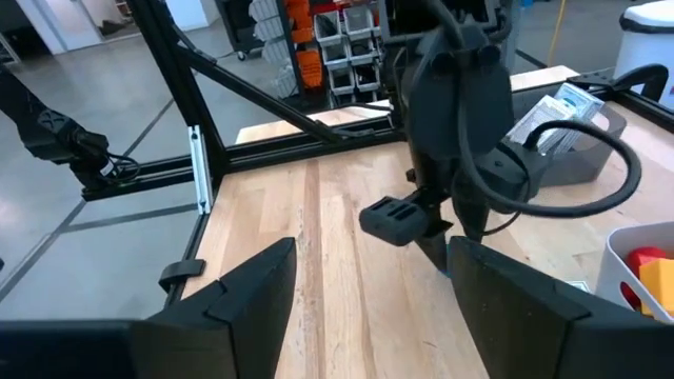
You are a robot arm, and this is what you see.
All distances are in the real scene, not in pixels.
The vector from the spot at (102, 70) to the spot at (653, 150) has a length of 239 inches.
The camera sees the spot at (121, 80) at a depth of 169 inches.
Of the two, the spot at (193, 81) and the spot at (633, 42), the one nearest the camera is the spot at (193, 81).
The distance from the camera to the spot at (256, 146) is 26 inches.
